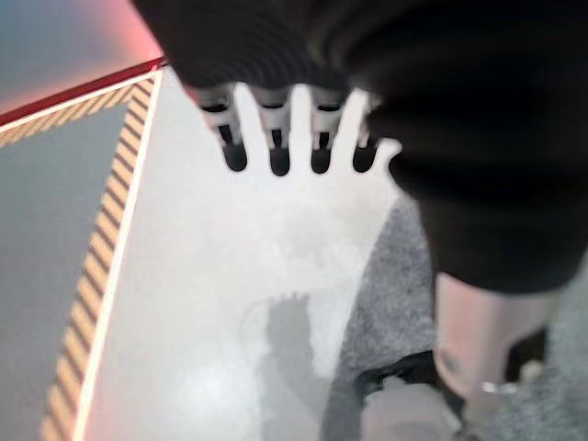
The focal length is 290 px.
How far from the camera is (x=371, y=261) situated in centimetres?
63.2

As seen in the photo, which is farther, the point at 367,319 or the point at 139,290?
the point at 139,290

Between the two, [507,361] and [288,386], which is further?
[288,386]

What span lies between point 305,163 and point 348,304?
0.39 metres

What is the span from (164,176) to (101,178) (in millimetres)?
215

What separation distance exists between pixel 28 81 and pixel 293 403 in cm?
133.4

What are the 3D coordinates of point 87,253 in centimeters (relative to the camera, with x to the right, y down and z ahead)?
(-59.0, 4.2, 79.5)

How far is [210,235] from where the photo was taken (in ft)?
2.44

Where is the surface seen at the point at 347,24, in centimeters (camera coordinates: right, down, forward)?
(1.0, -4.6, 6.1)

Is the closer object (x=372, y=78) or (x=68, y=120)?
(x=372, y=78)

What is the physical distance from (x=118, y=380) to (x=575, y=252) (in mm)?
818

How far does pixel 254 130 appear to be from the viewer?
2.770ft

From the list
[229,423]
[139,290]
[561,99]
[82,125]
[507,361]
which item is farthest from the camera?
[82,125]

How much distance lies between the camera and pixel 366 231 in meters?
0.66

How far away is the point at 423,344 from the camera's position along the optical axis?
55.6 cm

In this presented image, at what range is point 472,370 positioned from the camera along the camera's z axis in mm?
154

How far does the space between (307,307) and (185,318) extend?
0.29 meters

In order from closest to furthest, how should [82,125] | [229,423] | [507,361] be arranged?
[507,361] < [229,423] < [82,125]

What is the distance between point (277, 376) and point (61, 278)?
658mm

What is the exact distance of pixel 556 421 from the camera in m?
0.48

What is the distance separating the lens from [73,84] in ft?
3.33

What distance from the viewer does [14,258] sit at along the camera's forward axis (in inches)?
32.77

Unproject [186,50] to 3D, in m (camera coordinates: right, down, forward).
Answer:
(-0.030, -0.049, 0.074)
